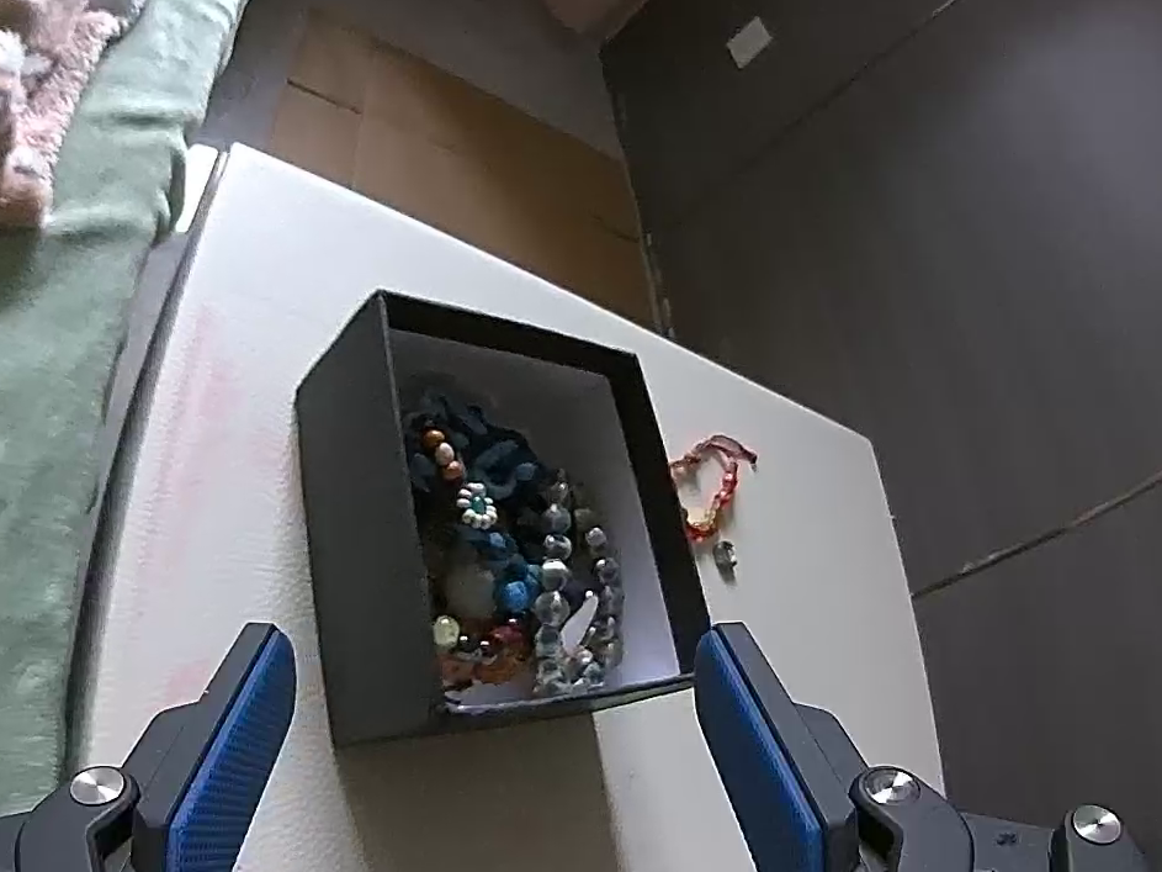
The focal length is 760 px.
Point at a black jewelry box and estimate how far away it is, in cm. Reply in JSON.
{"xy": [577, 400], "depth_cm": 26.4}
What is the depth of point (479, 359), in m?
0.240
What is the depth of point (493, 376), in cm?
24.7
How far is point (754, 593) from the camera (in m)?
0.339
